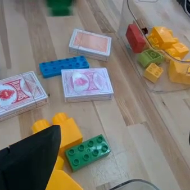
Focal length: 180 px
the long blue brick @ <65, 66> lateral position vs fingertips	left: 100 mm
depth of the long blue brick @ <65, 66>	371 mm
